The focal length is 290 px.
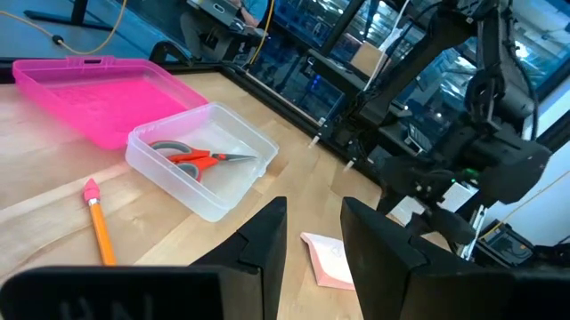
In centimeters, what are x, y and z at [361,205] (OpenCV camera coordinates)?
(2.4, 1.4, 9.6)

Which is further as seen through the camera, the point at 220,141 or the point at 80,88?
the point at 220,141

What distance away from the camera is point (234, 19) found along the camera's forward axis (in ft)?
7.20

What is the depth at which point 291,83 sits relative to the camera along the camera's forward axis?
3.46m

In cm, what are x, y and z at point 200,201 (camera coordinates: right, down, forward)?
(-9.2, 4.1, 30.7)

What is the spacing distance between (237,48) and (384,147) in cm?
191.7

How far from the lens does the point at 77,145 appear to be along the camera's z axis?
0.31 meters

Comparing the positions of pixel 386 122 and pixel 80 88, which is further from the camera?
pixel 386 122

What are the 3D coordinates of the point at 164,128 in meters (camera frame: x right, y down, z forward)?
(-0.154, -0.043, 0.361)

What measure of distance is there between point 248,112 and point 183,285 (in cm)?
65.0

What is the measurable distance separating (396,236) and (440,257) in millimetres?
12

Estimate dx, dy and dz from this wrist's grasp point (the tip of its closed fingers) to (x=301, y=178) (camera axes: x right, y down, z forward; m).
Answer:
(0.016, 0.010, 0.439)

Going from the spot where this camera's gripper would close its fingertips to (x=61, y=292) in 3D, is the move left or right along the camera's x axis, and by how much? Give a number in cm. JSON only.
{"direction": "left", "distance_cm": 3.8}

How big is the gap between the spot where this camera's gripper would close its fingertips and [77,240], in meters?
0.22

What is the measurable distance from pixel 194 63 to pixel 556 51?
4.52m

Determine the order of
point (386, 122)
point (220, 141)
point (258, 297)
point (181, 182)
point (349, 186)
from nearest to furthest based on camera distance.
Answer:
point (258, 297) < point (181, 182) < point (220, 141) < point (349, 186) < point (386, 122)

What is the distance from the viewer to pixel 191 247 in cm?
28.6

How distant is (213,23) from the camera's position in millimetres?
2398

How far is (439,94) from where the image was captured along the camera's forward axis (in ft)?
11.00

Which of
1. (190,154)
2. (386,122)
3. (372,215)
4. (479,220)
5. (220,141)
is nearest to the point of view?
(372,215)

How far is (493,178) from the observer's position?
345 millimetres

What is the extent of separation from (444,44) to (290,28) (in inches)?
122.20

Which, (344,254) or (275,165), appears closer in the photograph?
(344,254)

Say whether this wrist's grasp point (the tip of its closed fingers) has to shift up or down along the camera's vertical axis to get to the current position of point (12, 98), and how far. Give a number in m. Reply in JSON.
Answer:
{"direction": "up", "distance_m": 0.089}

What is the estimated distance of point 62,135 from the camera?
30.5 centimetres

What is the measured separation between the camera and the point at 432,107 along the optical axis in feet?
11.20

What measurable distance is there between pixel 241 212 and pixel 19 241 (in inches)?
8.40
